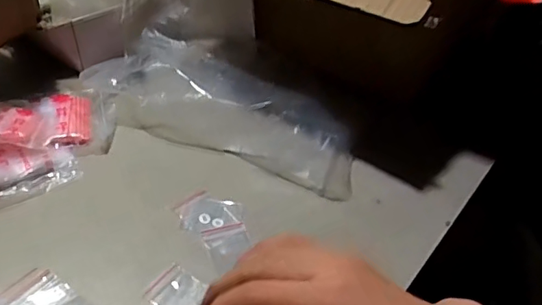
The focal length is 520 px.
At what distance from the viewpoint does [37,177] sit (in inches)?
18.31

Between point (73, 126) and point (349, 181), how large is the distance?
28.1 cm

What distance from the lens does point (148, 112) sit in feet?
1.821

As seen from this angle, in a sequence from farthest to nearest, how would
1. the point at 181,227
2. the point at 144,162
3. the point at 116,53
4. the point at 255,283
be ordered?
1. the point at 116,53
2. the point at 144,162
3. the point at 181,227
4. the point at 255,283

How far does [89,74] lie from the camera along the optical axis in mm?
543

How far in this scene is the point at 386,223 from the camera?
1.621ft

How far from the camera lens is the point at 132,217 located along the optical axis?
0.458m

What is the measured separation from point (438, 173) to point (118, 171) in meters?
0.315

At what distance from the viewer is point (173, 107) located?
1.844 feet

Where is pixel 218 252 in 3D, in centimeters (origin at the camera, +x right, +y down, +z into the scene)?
(-4.5, 8.5, 43.8)

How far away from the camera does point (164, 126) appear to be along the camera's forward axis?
21.66 inches

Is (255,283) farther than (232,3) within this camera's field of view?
No

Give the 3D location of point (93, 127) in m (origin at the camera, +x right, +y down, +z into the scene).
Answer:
(-0.184, -0.026, 0.521)

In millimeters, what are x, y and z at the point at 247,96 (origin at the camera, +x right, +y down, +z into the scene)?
(-25, -57, 536)

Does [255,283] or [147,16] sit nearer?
[255,283]

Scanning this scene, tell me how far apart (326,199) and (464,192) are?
13.0 cm

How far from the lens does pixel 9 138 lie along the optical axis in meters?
0.458

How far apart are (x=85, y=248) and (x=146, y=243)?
0.051 meters

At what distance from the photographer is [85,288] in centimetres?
39.8

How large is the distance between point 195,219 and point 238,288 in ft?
0.526

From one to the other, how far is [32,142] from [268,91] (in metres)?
0.237

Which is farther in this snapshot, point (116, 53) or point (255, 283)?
point (116, 53)

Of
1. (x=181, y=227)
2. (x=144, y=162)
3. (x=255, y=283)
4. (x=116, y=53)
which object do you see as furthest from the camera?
(x=116, y=53)
